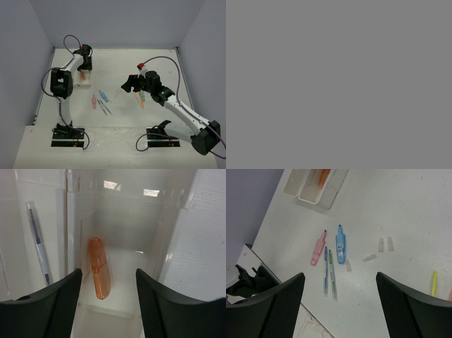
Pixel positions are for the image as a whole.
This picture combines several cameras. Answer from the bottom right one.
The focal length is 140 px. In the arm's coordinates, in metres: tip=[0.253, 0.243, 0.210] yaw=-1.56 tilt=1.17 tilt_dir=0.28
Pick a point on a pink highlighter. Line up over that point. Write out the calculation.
Pink highlighter: pixel (317, 252)
Spot straight below the gripper: (388, 279)
Offset right in the image: about -0.199 m
Offset up in the image: about 0.085 m
Image right, in the arm's axes = (cos(yaw), sin(yaw)) = (cos(-1.56), sin(-1.56)) = (0.011, -1.000)
Image up, in the arm's axes = (-sin(yaw), cos(yaw)) = (1.000, 0.011)
Move = offset right * image right + offset up * image up = -0.199 * (0.011, -1.000) + 0.085 * (1.000, 0.011) = (0.083, 0.200) m
New position = tip + move = (0.253, 0.243) + (0.083, 0.200) = (0.336, 0.443) m
Distance to move = sqrt(0.083^2 + 0.200^2) = 0.217 m
Lined up before moving (within 0.02 m)? 0.217 >= 0.02, so no
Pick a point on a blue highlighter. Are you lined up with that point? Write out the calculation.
Blue highlighter: pixel (340, 244)
Spot straight below the gripper: (388, 279)
Offset right in the image: about -0.117 m
Offset up in the image: about 0.095 m
Image right, in the arm's axes = (cos(yaw), sin(yaw)) = (cos(-1.56), sin(-1.56)) = (0.011, -1.000)
Image up, in the arm's axes = (-sin(yaw), cos(yaw)) = (1.000, 0.011)
Move = offset right * image right + offset up * image up = -0.117 * (0.011, -1.000) + 0.095 * (1.000, 0.011) = (0.094, 0.118) m
New position = tip + move = (0.253, 0.243) + (0.094, 0.118) = (0.347, 0.361) m
Distance to move = sqrt(0.094^2 + 0.118^2) = 0.151 m
Lined up (within 0.02 m)? 0.151 >= 0.02, so no
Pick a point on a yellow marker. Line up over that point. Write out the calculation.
Yellow marker: pixel (434, 283)
Spot straight below the gripper: (388, 279)
Offset right in the image: about 0.087 m
Offset up in the image: about -0.011 m
Image right, in the arm's axes = (cos(yaw), sin(yaw)) = (cos(-1.56), sin(-1.56)) = (0.011, -1.000)
Image up, in the arm's axes = (-sin(yaw), cos(yaw)) = (1.000, 0.011)
Move = offset right * image right + offset up * image up = 0.087 * (0.011, -1.000) + (-0.011) * (1.000, 0.011) = (-0.010, -0.087) m
New position = tip + move = (0.253, 0.243) + (-0.010, -0.087) = (0.243, 0.156) m
Distance to move = sqrt((-0.010)^2 + (-0.087)^2) = 0.088 m
Lined up before moving (within 0.02 m)? 0.088 >= 0.02, so no
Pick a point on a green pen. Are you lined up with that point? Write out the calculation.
Green pen: pixel (332, 276)
Spot straight below the gripper: (388, 279)
Offset right in the image: about -0.149 m
Offset up in the image: about 0.012 m
Image right, in the arm's axes = (cos(yaw), sin(yaw)) = (cos(-1.56), sin(-1.56)) = (0.011, -1.000)
Image up, in the arm's axes = (-sin(yaw), cos(yaw)) = (1.000, 0.011)
Move = offset right * image right + offset up * image up = -0.149 * (0.011, -1.000) + 0.012 * (1.000, 0.011) = (0.010, 0.149) m
New position = tip + move = (0.253, 0.243) + (0.010, 0.149) = (0.263, 0.392) m
Distance to move = sqrt(0.010^2 + 0.149^2) = 0.149 m
Lined up (within 0.02 m)? 0.149 >= 0.02, so no
